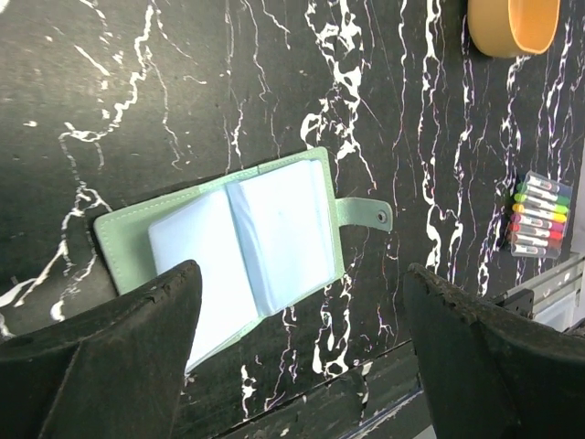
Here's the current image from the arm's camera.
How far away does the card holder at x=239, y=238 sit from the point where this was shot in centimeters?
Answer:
approximately 25.0 centimetres
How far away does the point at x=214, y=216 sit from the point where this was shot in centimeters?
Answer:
approximately 23.2 centimetres
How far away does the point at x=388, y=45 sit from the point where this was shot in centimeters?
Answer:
approximately 30.9 centimetres
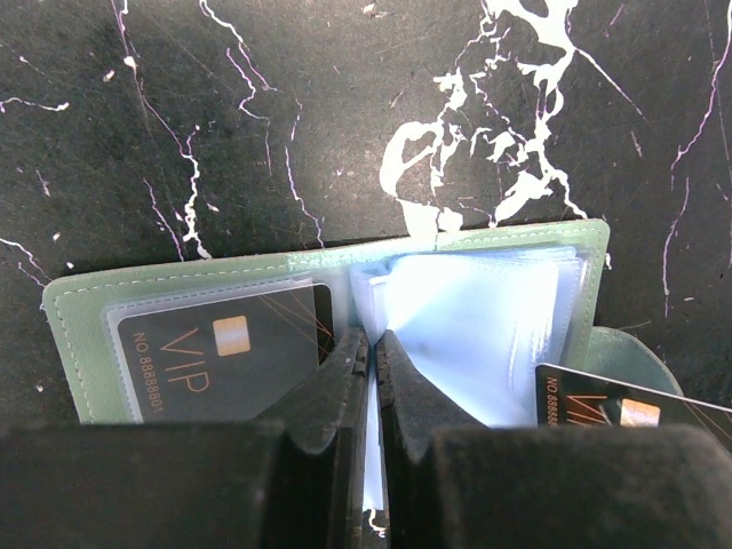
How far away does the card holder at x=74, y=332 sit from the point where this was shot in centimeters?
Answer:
approximately 12.8 centimetres
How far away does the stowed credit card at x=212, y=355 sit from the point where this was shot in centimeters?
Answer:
approximately 13.6 centimetres
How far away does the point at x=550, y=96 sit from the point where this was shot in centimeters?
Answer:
approximately 13.5 centimetres
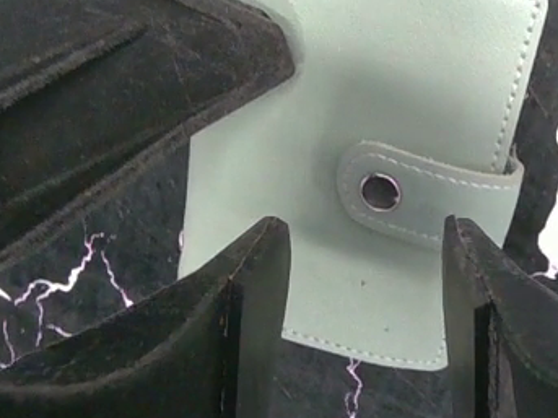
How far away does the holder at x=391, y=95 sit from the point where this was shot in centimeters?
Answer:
approximately 16.4 centimetres
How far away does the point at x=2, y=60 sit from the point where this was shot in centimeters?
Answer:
approximately 12.3 centimetres
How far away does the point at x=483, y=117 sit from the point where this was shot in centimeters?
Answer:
approximately 15.9 centimetres
